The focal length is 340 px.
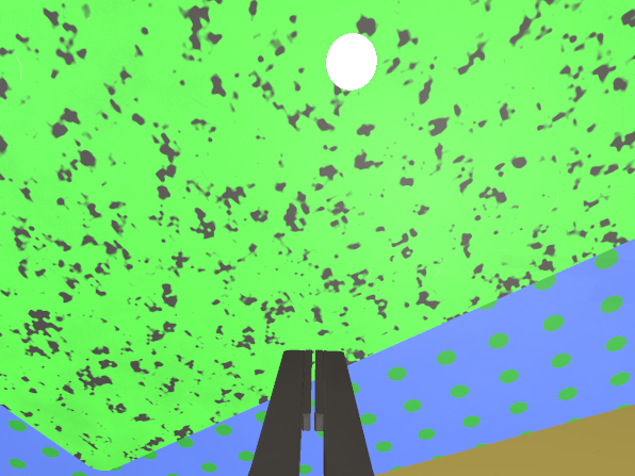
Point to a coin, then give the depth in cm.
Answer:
(351,61), 15.9 cm

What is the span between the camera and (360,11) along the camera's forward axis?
15.2cm

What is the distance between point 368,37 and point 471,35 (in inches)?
1.84

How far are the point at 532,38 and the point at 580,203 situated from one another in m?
0.092

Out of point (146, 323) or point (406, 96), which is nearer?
point (406, 96)

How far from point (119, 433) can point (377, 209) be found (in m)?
0.268

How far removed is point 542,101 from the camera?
169 millimetres

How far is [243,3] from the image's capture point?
0.150 m

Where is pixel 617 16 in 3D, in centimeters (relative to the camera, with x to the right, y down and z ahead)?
(13.3, -9.8, 15.4)

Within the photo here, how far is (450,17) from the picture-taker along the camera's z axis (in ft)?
0.503

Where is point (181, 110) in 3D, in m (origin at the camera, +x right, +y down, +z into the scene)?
(-0.067, -0.063, 0.169)

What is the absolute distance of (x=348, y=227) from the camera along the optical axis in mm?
196

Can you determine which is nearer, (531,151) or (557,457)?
(531,151)

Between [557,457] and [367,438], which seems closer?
[367,438]

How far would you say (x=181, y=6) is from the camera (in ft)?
0.495

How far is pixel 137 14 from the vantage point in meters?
0.152

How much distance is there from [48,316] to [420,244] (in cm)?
24.0

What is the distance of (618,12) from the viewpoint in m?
0.153
